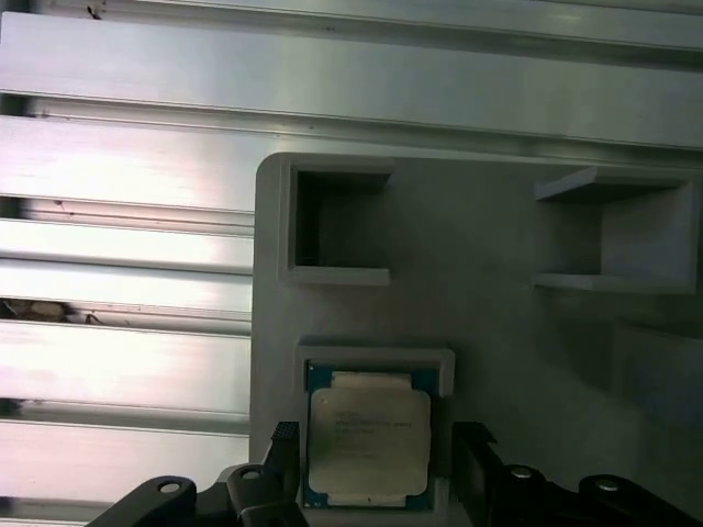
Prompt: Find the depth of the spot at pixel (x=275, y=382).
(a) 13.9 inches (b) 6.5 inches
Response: b

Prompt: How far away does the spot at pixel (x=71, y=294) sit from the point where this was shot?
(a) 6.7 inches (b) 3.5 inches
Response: a

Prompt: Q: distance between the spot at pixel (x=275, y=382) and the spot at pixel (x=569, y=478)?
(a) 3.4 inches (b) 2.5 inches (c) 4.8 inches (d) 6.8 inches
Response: c

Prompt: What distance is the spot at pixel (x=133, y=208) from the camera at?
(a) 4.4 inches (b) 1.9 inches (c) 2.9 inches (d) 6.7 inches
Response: d

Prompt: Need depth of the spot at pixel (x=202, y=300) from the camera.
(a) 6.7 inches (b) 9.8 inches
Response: a

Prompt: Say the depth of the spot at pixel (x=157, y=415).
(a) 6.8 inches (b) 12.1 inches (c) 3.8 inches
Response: a

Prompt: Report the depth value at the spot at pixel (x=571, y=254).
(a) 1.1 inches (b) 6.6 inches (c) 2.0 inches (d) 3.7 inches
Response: b

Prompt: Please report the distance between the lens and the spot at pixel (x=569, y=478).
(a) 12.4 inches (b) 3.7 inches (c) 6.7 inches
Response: c

